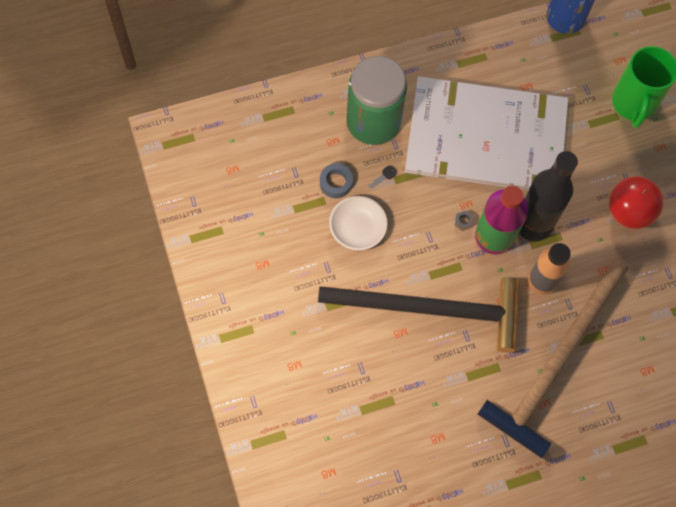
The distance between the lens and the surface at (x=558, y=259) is 1.55 m.
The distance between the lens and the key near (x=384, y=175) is 1.72 m.
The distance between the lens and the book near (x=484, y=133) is 1.74 m.
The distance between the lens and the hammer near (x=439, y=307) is 1.62 m.
